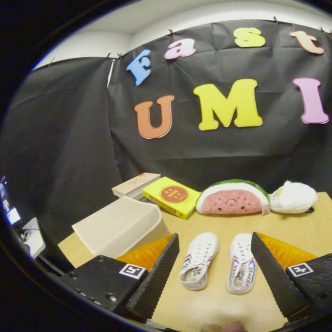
Q1. In terms of distance to the camera, which is greater: the watermelon-slice plush at pixel <232, 198> or the white plush at pixel <293, 198>?
A1. watermelon-slice plush

Q2. Which sits further from the lens, the surface at <161, 119> or the slim tan carton at pixel <135, 184>?
A2. surface at <161, 119>

Q3. In this picture, how far from the camera is the yellow box at pixel <172, 195>, in inches? Number only.
A3. 26.7

Q4. What's the z-distance of the surface at <313, 131> from the camera, in inches? Number only.
A4. 17.4

